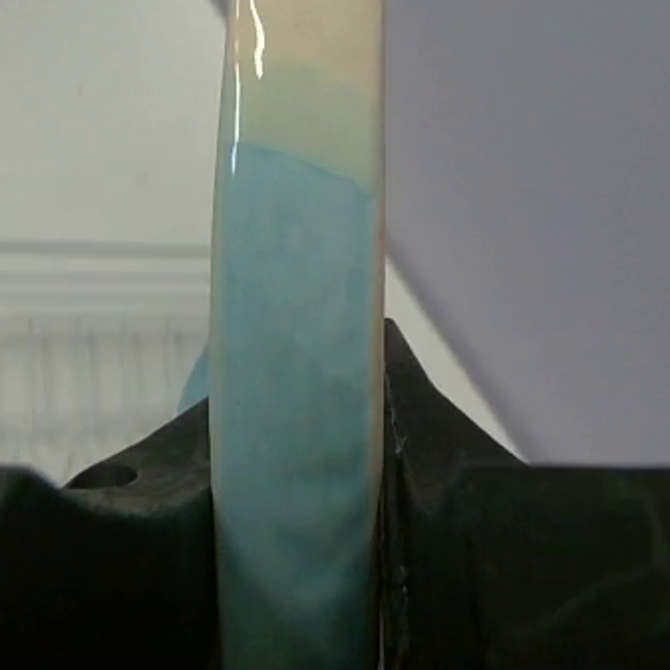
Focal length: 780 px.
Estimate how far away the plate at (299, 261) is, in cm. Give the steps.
Physical span: about 1.7 cm
Edge pixels: (211, 237), (381, 239)
Apparent span = sqrt((381 - 211)^2 + (239 - 237)^2) = 170 px
Depth = focal length * physical span / apparent span = 780 * 1.7 / 170 = 7.8 cm
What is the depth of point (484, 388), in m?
0.66
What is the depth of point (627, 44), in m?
0.43
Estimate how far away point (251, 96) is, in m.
0.08
